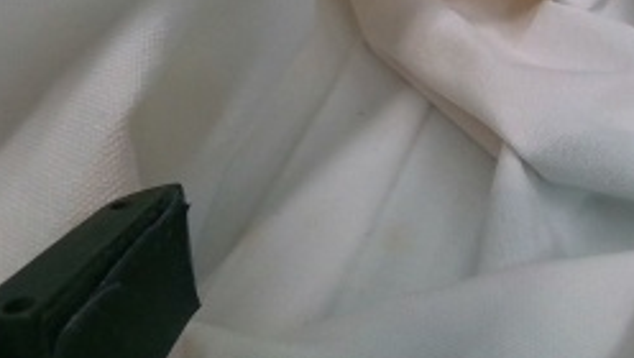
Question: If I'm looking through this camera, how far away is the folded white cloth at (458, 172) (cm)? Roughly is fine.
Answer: 20 cm

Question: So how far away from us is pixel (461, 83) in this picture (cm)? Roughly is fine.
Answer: 17 cm

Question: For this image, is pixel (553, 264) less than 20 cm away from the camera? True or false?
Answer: true

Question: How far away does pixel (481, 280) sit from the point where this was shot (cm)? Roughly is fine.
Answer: 14 cm

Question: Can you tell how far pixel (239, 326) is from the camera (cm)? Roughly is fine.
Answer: 17 cm

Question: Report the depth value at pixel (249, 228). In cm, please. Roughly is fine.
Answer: 18 cm

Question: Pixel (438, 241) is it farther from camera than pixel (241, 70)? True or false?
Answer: true

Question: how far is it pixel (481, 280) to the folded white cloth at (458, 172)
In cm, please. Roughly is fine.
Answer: 7 cm

